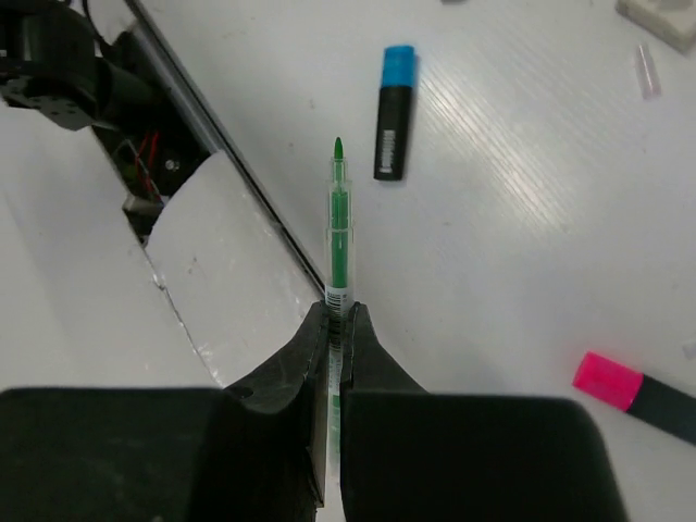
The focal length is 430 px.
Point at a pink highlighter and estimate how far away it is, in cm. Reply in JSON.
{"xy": [663, 407], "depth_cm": 25.2}
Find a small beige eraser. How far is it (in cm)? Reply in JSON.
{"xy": [668, 19], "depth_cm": 25.8}
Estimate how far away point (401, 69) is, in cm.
33.0
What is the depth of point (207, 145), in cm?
42.2
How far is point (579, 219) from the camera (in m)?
0.288
